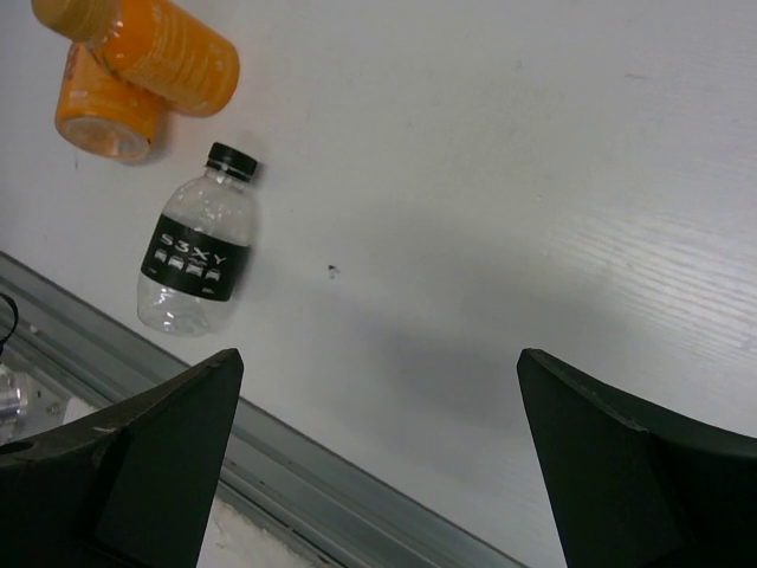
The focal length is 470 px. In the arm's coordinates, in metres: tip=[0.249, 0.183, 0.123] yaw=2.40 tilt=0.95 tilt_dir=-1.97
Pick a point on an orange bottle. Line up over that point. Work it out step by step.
Orange bottle: pixel (107, 115)
Spot straight below the gripper: (482, 333)
Error right in the picture ≈ -0.243 m
Error up in the picture ≈ 0.152 m
Picture right, in the arm's axes = (cos(yaw), sin(yaw)) = (cos(2.40), sin(2.40)) = (-0.737, 0.675)
Picture up, in the arm's axes = (-sin(yaw), cos(yaw)) = (-0.675, -0.737)
Move = error right · picture right + error up · picture up = -0.243 · (-0.737, 0.675) + 0.152 · (-0.675, -0.737) = (0.076, -0.276) m
Target = tip + move = (0.249, 0.183) + (0.076, -0.276) = (0.325, -0.093) m
Distance to move = √(0.076² + (-0.276)²) = 0.286 m
Lined up before moving (within 0.02 m)? 0.286 ≥ 0.02, so no
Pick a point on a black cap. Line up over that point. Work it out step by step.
Black cap: pixel (225, 159)
Spot straight below the gripper: (482, 333)
Error right in the picture ≈ -0.161 m
Error up in the picture ≈ 0.115 m
Picture right, in the arm's axes = (cos(yaw), sin(yaw)) = (cos(2.40), sin(2.40)) = (-0.737, 0.675)
Picture up, in the arm's axes = (-sin(yaw), cos(yaw)) = (-0.675, -0.737)
Move = error right · picture right + error up · picture up = -0.161 · (-0.737, 0.675) + 0.115 · (-0.675, -0.737) = (0.041, -0.193) m
Target = tip + move = (0.249, 0.183) + (0.041, -0.193) = (0.290, -0.010) m
Distance to move = √(0.041² + (-0.193)²) = 0.197 m
Lined up before moving (within 0.02 m)? 0.197 ≥ 0.02, so no
